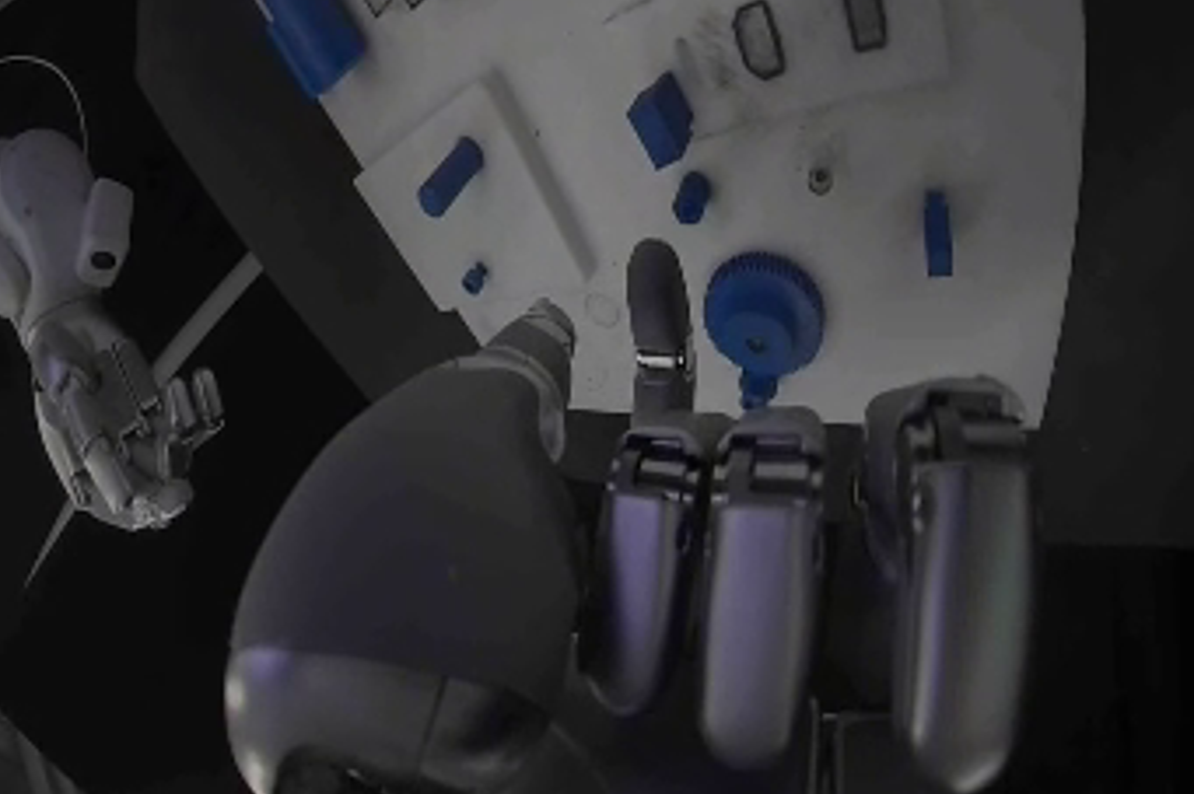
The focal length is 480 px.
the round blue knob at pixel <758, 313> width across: 5.7 cm.
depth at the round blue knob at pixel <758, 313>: 20.7 cm.
